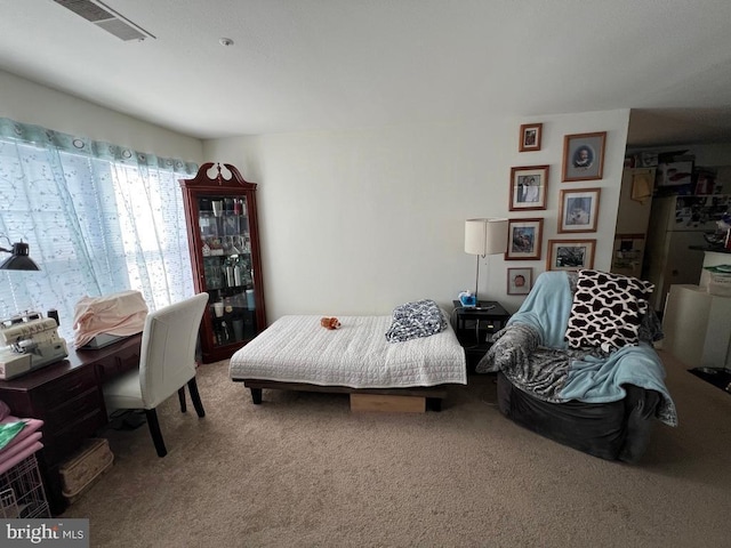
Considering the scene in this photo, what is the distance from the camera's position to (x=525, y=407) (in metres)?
1.88

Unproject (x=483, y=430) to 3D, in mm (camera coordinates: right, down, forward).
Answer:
(805, 1069, 1933)

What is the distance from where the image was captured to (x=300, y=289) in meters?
3.27

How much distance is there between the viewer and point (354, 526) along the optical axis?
53.3 inches

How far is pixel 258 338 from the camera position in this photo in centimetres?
250

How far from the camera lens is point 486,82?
1939 millimetres

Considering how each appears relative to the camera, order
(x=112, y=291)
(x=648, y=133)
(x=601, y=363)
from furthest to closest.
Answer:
(x=648, y=133) → (x=112, y=291) → (x=601, y=363)

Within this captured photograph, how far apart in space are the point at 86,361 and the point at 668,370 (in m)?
4.49

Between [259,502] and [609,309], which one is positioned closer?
[259,502]

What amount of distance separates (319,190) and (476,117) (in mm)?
1677

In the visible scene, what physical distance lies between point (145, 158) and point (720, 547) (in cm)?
428

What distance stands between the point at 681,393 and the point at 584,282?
119 cm

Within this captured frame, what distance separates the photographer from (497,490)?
1.51 m

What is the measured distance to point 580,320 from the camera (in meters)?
2.14

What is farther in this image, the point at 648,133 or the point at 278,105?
the point at 648,133

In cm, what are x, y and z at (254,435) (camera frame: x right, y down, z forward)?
(-77, 112, 197)

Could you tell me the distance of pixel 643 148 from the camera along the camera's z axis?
12.3 ft

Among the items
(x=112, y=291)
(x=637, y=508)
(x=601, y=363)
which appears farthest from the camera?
(x=112, y=291)

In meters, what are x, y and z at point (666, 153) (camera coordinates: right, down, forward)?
(3.85, -1.54, 3.63)

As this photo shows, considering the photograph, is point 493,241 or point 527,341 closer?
point 527,341

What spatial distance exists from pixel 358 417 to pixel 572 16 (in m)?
2.60

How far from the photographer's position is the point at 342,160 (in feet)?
9.61

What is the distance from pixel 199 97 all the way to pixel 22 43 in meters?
0.84
